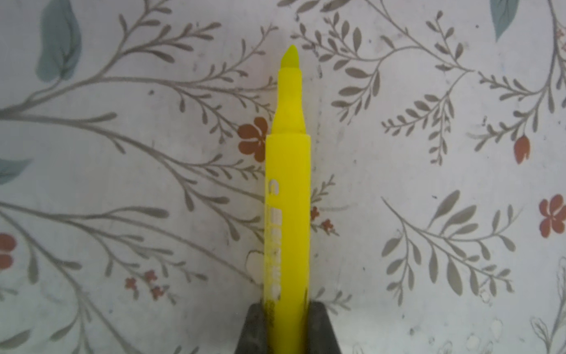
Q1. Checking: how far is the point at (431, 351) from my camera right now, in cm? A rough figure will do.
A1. 11 cm

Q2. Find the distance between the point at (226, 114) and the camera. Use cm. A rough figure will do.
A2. 9 cm

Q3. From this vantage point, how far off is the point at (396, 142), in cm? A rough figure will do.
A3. 10 cm

